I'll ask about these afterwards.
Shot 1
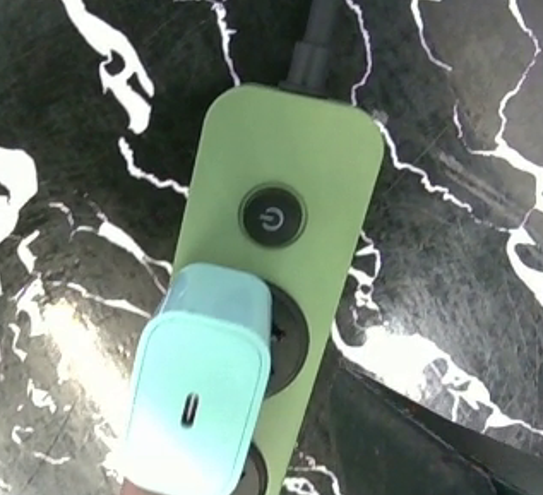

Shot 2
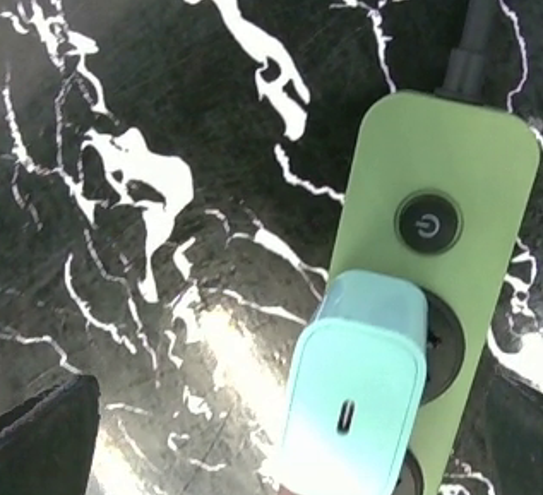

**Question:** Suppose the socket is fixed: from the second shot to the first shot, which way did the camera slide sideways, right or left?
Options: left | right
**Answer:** right

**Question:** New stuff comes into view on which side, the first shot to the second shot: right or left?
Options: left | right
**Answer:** left

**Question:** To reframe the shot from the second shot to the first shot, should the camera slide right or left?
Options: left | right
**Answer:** right

